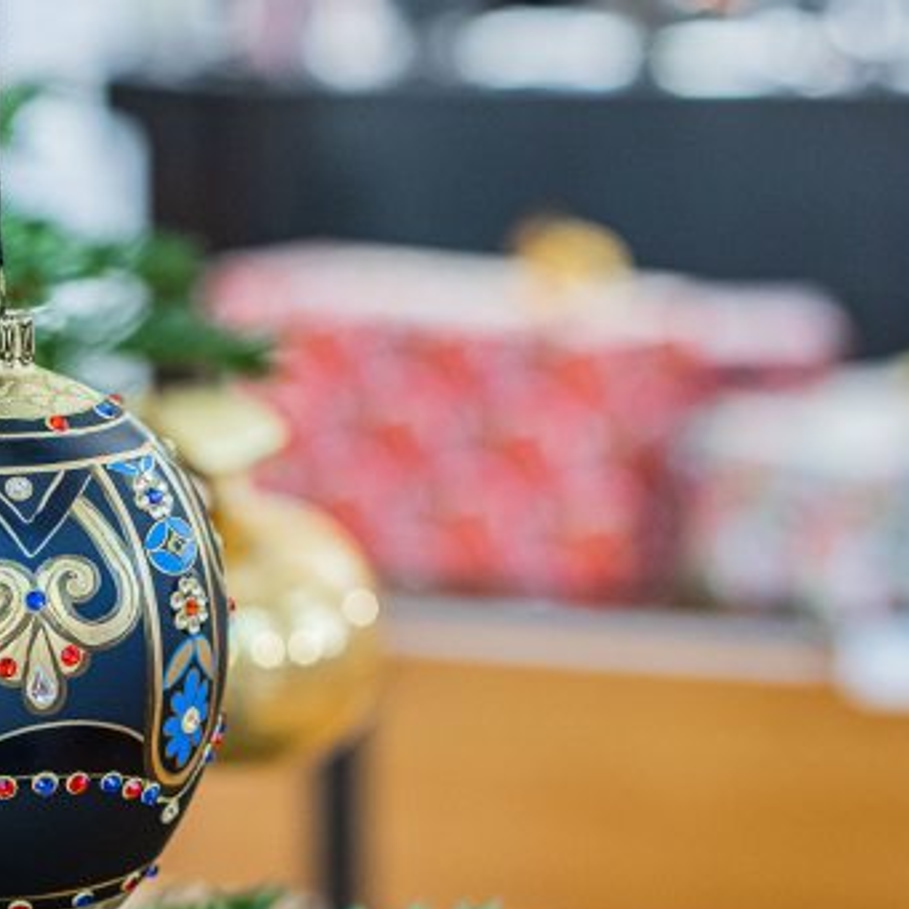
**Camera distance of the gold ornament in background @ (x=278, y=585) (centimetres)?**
about 75.8 centimetres

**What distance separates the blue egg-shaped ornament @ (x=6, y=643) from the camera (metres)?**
about 0.495 metres

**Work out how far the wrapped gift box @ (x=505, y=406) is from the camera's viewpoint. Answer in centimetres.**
about 190.2 centimetres

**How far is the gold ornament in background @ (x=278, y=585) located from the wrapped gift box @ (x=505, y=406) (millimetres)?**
about 1161 millimetres

